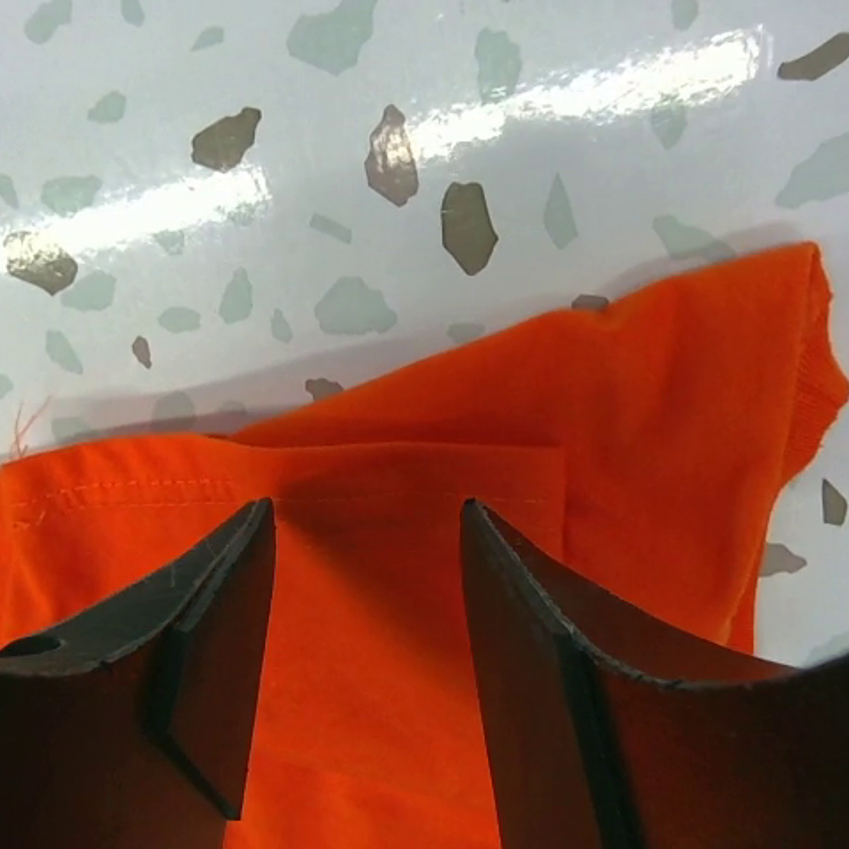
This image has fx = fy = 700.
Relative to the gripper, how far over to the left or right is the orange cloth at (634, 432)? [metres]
Right: 0.060 metres
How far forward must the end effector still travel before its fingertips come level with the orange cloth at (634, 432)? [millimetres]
18 millimetres
